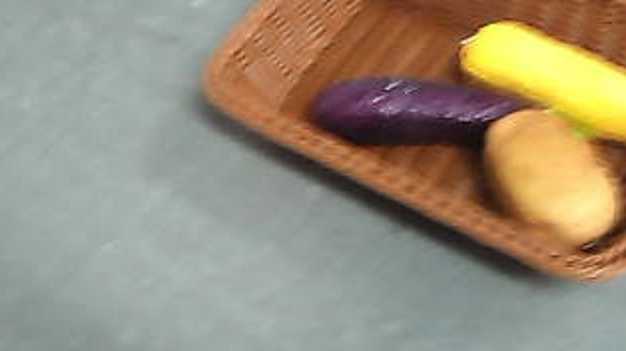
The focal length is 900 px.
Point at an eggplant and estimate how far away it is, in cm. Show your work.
Position in the image: (405, 106)
Endpoints: (312, 107), (499, 118)
Apparent size = √((499 − 312)² + (118 − 107)²) = 187 px
Actual size ≈ 11.8 cm
Depth = focal length × actual size / apparent size = 900 × 11.8 / 187 = 56.8 cm
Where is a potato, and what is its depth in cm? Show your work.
Position in the image: (553, 174)
Endpoints: (495, 122), (605, 232)
Apparent size = √((605 − 495)² + (232 − 122)²) = 156 px
Actual size ≈ 9.4 cm
Depth = focal length × actual size / apparent size = 900 × 9.4 / 156 = 54.2 cm
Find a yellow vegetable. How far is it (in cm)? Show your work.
Position in the image: (569, 82)
Endpoints: (555, 112), (586, 50)
Apparent size = √((586 − 555)² + (112 − 50)²) = 69 px
Actual size ≈ 4.5 cm
Depth = focal length × actual size / apparent size = 900 × 4.5 / 69 = 58.7 cm
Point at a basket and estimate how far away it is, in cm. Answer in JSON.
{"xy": [266, 42], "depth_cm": 61.2}
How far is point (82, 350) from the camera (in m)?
0.58
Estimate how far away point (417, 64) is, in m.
0.64
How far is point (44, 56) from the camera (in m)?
0.71
